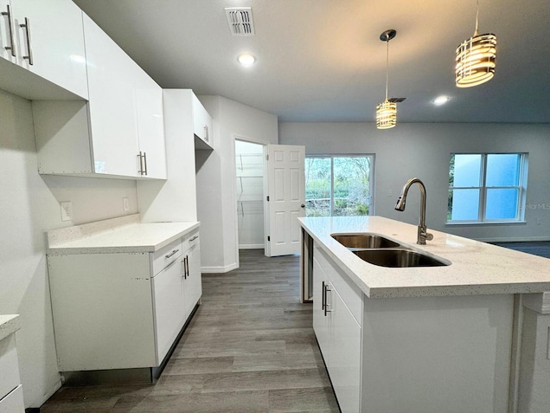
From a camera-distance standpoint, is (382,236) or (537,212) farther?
(537,212)

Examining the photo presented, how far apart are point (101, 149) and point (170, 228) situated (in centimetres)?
85

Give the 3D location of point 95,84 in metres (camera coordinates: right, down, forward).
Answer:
(-1.09, -0.74, 1.35)

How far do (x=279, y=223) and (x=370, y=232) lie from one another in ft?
8.22

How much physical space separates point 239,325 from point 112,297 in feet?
3.59

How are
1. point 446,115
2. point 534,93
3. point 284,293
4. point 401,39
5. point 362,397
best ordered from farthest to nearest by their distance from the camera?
point 446,115 > point 534,93 > point 284,293 > point 401,39 > point 362,397

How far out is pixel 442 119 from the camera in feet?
15.2

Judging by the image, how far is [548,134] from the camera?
16.2 feet

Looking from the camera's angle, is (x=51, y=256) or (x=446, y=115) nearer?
(x=51, y=256)

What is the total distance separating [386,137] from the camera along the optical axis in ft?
16.0

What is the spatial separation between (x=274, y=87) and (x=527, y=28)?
8.09 ft

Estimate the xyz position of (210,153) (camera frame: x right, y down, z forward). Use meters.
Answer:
(-0.96, -0.79, 3.30)

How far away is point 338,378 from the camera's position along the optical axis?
116 cm

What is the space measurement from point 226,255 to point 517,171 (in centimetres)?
678

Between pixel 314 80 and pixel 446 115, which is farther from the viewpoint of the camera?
pixel 446 115

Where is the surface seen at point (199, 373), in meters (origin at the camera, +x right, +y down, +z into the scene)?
(-0.52, 1.16, 1.53)

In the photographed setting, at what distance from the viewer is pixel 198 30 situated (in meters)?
1.89

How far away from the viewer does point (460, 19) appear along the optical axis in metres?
1.79

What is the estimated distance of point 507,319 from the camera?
0.84 metres

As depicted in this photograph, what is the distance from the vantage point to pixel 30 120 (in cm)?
128

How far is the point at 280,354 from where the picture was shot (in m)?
1.69

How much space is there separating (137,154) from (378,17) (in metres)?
2.21

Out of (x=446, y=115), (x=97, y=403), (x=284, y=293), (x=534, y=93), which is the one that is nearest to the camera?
(x=97, y=403)
